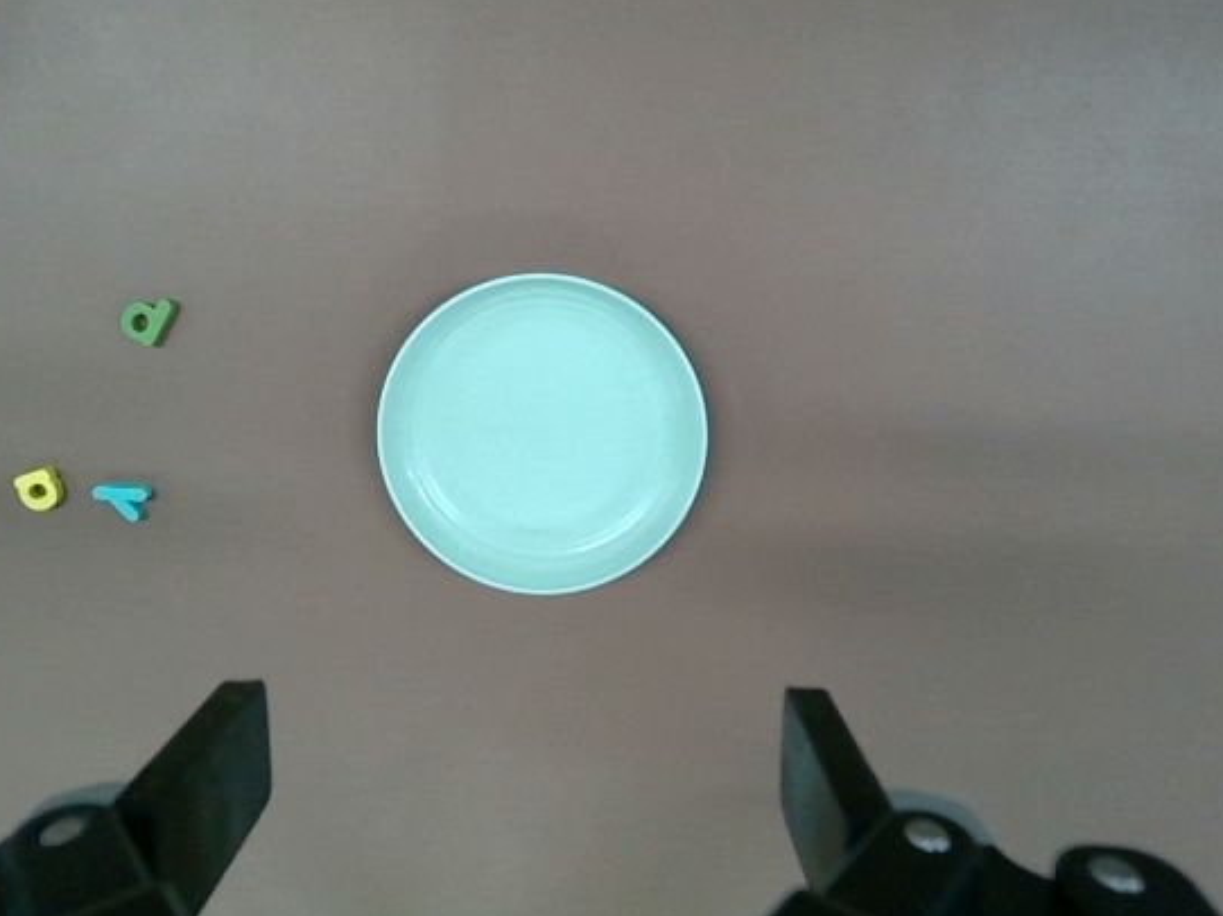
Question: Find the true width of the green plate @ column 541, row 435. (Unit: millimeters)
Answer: Just about 199 mm.

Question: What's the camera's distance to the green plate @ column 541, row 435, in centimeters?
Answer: Approximately 54.6 cm.

